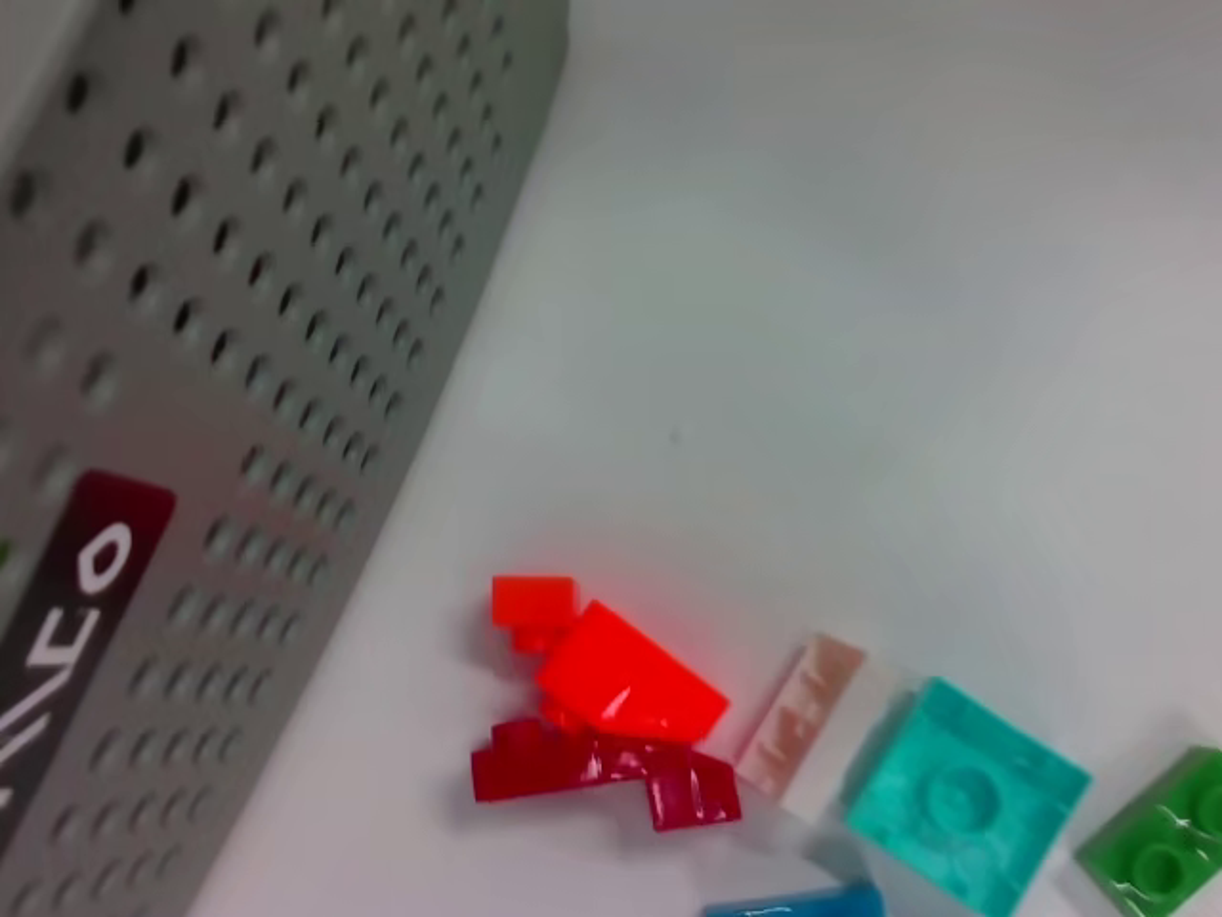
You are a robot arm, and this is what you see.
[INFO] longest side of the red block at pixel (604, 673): 3.0 cm
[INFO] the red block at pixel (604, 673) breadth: 1.9 cm
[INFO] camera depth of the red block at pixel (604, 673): 21.2 cm
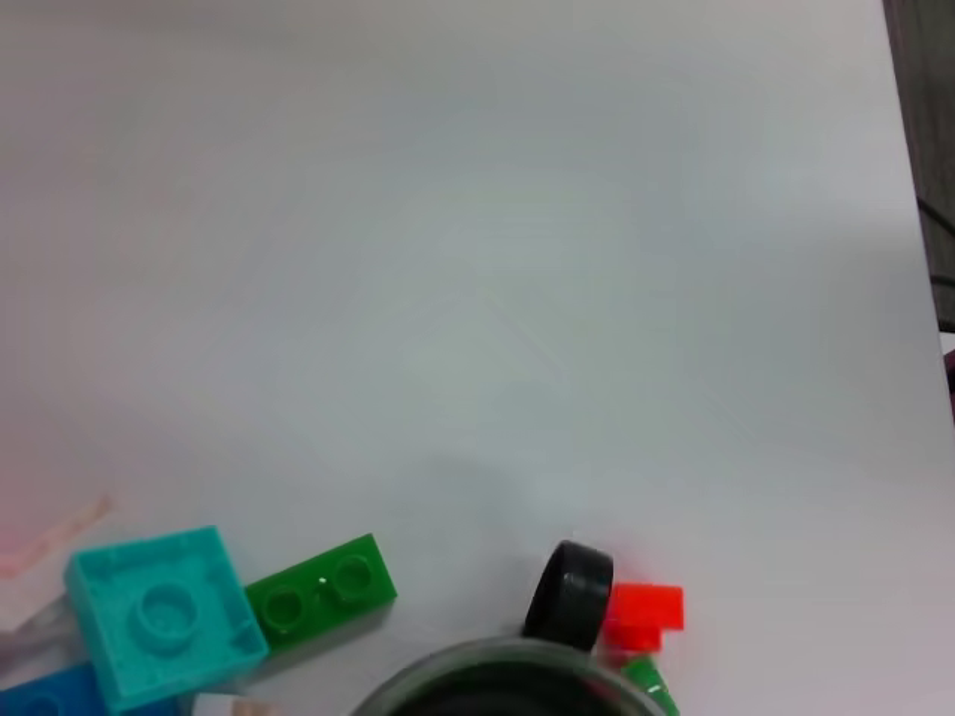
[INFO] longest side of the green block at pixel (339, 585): 3.0 cm
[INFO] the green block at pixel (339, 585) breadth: 1.6 cm
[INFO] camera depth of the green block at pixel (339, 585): 20.1 cm
